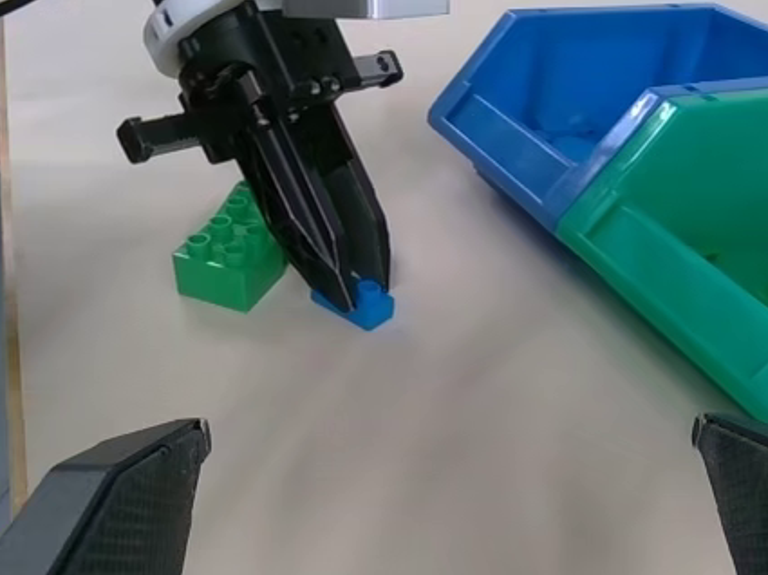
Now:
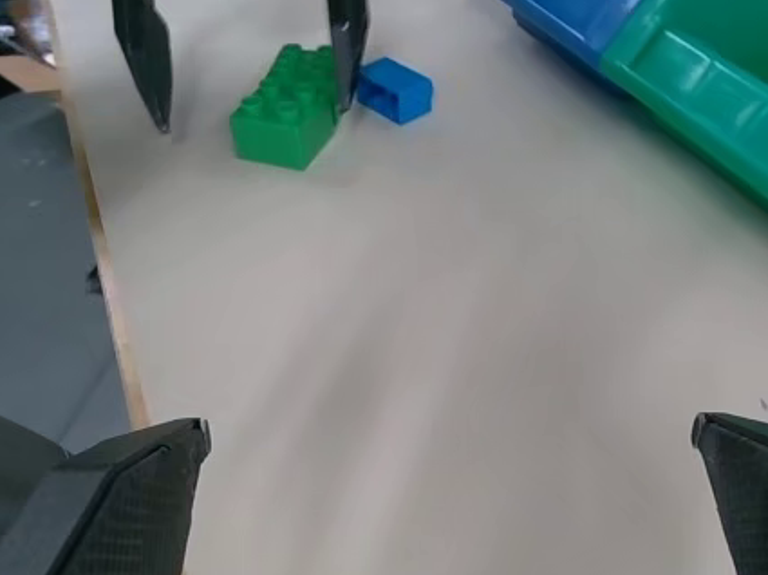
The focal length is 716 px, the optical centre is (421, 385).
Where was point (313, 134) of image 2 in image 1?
[260, 276]
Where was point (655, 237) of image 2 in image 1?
[606, 413]
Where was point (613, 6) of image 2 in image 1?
[571, 174]
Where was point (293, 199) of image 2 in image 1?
[231, 344]
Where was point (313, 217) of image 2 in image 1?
[250, 366]
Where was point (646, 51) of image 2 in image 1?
[602, 223]
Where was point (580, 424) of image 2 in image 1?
out of view
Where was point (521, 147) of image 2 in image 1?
[474, 303]
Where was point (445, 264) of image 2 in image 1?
[386, 430]
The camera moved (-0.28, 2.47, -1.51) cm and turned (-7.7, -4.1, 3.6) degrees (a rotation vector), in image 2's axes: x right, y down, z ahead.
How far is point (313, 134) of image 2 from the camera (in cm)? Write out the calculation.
In image 1: (260, 276)
Lens distortion: small
Without the rotation = (260, 276) rotated by (7.7, 4.1, -3.6) degrees = (300, 186)
Shift in y = 186 - 134 = 52 px
Pixels from centre = 186 - 385 = -199 px
Depth = (focal length * move down - pixels from centre * move ahead) / shift = (716 * 2.47 - (-199) * (-1.51)) / 52 = (1768.52 - 300.49) / 52 = 1468.03 / 52 = 28.2 cm
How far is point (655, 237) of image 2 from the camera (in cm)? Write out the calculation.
In image 1: (606, 413)
Lens distortion: small
Without the rotation = (606, 413) rotated by (7.7, 4.1, -3.6) degrees = (661, 302)
Shift in y = 302 - 237 = 65 px
Pixels from centre = 302 - 385 = -83 px
Depth = (focal length * move down - pixels from centre * move ahead) / shift = (716 * 2.47 - (-83) * (-1.51)) / 65 = (1768.52 - 125.33) / 65 = 1643.19 / 65 = 25.3 cm
